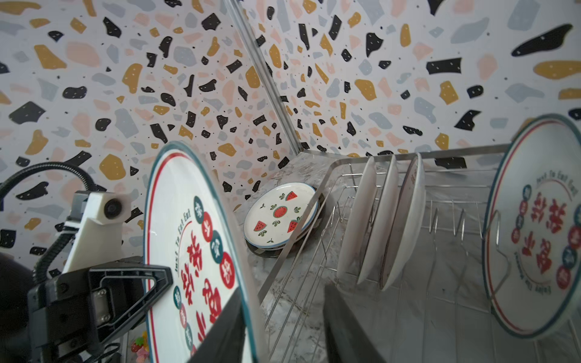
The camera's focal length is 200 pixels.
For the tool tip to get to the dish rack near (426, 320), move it 18.8 centimeters right, 18.9 centimeters down and 9.8 centimeters forward.
